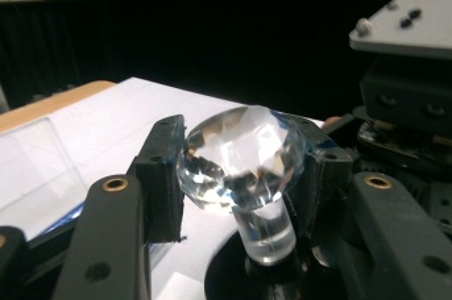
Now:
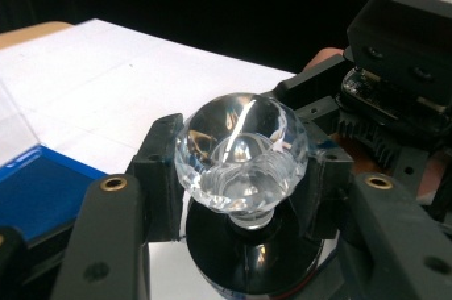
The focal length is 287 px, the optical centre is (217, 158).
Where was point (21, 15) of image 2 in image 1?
[66, 69]
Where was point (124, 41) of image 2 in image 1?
[159, 96]
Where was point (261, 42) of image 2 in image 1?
[284, 87]
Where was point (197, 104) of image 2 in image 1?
[225, 154]
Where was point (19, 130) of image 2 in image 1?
[73, 184]
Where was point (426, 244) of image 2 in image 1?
on the gripper
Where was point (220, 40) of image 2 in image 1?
[245, 85]
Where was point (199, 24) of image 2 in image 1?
[225, 72]
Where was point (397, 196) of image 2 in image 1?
on the gripper
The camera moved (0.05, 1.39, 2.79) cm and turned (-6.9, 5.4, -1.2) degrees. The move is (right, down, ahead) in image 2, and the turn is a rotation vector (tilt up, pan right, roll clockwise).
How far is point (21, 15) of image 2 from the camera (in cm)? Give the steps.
Match in image 1: (66, 69)
Lens distortion: small
Without the rotation = (66, 69) rotated by (6.9, -5.4, 1.2) degrees = (23, 19)
Parallax in y = 19 - 15 = 4 px, too small to triangulate
Depth ≈ 184.3 cm
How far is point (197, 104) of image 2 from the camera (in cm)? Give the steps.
Match in image 1: (225, 154)
Lens distortion: small
Without the rotation = (225, 154) rotated by (6.9, -5.4, 1.2) degrees = (198, 119)
Parallax in y = 119 - 104 = 15 px
Pixels from centre = 119 - 158 = -39 px
Depth = (focal length × move down - pixels from centre × move ahead) / parallax = (287 × 1.39 - (-39) × 2.79) / 15 = (398.93 - (-108.81)) / 15 = 507.74 / 15 = 33.8 cm
